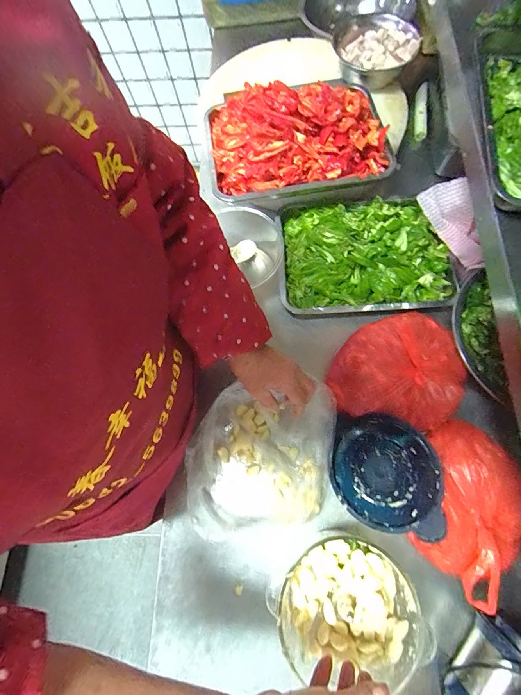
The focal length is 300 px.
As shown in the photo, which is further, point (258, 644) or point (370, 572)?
point (258, 644)

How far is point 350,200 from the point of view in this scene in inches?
24.70

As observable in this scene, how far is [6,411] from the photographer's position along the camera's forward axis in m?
0.164

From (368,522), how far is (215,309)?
39.9 centimetres

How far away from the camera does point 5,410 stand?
164mm

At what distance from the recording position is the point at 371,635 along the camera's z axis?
1.264ft

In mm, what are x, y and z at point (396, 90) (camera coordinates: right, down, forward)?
(304, -572, 652)

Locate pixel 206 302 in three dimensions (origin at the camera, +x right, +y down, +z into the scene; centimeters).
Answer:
(-6.2, -5.3, 35.9)

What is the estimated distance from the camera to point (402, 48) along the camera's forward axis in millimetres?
648

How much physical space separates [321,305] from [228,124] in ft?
1.227

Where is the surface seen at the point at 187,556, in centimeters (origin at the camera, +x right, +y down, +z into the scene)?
(-11.7, 34.0, 50.8)

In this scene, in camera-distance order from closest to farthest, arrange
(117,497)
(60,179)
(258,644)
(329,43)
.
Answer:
(60,179)
(117,497)
(258,644)
(329,43)

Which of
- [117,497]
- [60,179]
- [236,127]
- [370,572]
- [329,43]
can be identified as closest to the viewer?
[60,179]

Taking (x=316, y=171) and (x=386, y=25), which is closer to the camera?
(x=316, y=171)

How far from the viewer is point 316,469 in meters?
0.501

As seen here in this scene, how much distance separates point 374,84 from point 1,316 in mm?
881

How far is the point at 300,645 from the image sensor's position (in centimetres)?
40.3

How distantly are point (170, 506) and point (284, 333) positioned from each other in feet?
1.235

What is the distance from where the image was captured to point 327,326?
1.965 ft

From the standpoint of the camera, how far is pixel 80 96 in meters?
0.172

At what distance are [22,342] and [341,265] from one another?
0.512 m

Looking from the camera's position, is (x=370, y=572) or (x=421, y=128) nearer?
(x=370, y=572)

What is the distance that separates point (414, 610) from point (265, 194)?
67.0cm
